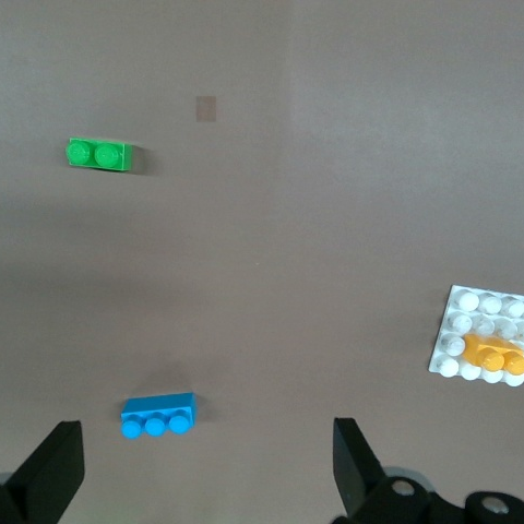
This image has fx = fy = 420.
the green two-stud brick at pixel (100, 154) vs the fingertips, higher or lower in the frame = higher
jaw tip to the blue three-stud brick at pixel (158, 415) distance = 42.5cm
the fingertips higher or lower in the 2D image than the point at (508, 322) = lower
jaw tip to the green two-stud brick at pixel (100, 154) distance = 38.3cm
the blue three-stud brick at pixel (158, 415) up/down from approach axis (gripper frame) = down 16.8cm
